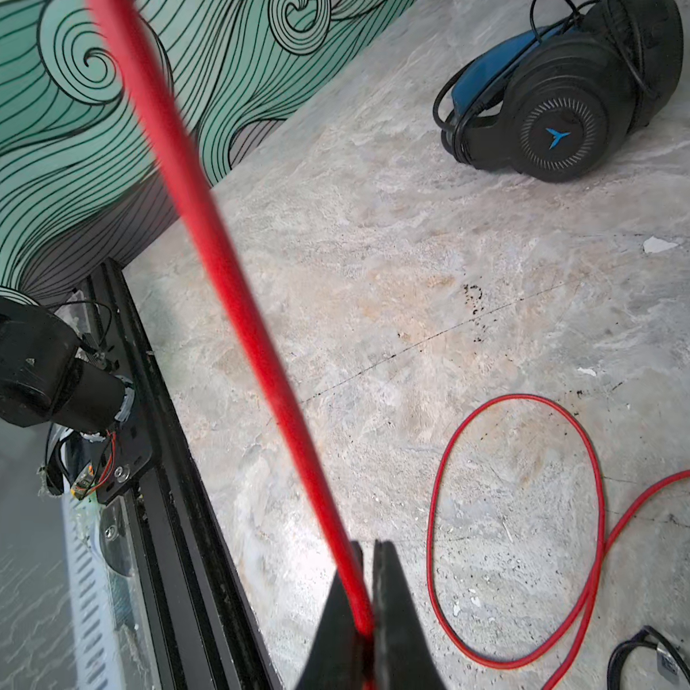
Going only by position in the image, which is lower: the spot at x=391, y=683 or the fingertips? The spot at x=391, y=683.
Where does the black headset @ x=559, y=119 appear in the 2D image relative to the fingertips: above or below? Above.
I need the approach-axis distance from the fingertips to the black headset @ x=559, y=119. 280 mm.
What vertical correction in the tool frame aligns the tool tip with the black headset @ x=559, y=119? Up 94 mm.
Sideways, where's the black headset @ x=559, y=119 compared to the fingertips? Right 154 mm.
